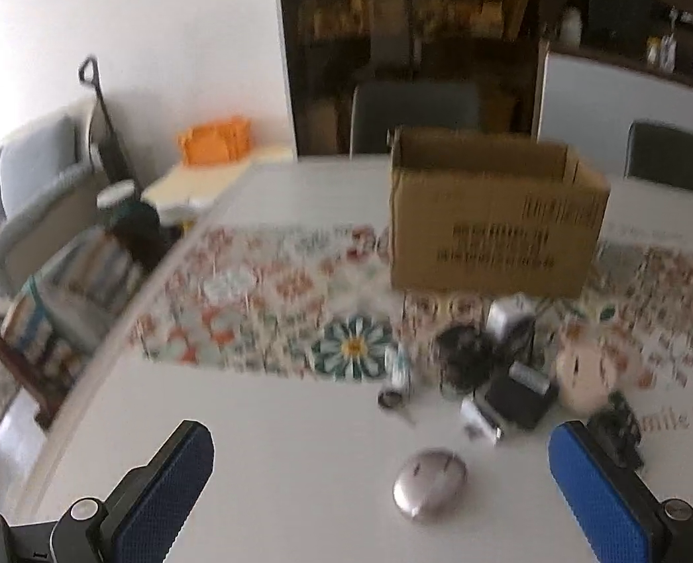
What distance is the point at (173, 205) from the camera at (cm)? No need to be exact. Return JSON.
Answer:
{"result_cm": 139}
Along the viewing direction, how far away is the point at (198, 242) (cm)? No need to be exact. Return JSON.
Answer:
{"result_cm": 63}
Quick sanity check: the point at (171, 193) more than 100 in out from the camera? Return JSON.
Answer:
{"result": false}
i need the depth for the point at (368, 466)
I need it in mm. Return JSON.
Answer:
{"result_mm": 307}
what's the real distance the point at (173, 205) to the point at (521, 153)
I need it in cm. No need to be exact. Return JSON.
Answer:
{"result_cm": 126}
